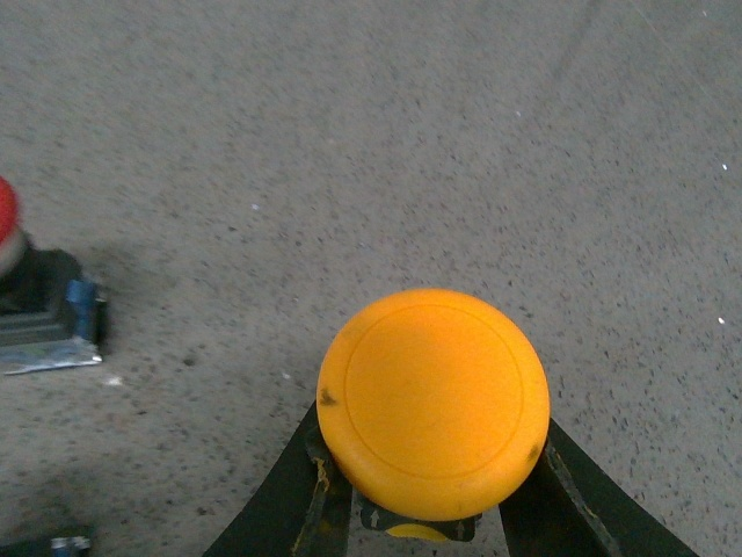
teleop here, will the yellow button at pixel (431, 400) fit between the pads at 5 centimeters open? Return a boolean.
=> true
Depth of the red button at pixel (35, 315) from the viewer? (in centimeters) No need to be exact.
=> The depth is 14 centimeters.
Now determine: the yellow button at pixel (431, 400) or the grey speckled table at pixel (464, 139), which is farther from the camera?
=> The grey speckled table is further.
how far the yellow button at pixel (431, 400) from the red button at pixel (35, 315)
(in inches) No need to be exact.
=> roughly 5 inches
